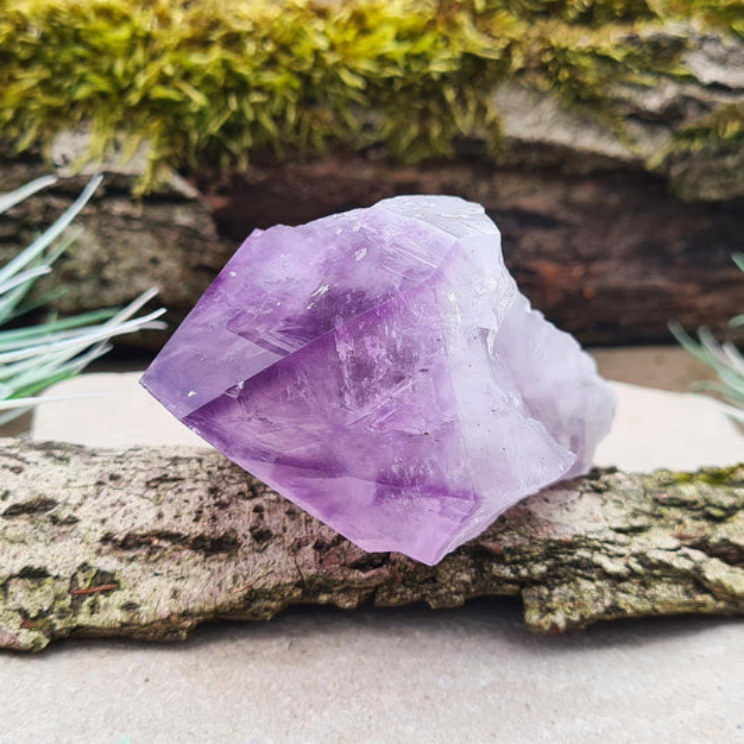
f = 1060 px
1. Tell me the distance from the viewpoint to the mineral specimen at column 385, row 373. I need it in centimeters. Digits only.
16
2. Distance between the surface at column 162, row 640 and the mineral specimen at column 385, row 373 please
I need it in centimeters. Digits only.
6
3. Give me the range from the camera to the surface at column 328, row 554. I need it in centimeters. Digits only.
18
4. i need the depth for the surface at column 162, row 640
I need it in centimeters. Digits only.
17
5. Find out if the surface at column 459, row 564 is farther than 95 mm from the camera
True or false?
true
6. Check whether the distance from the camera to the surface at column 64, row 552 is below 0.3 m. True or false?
true
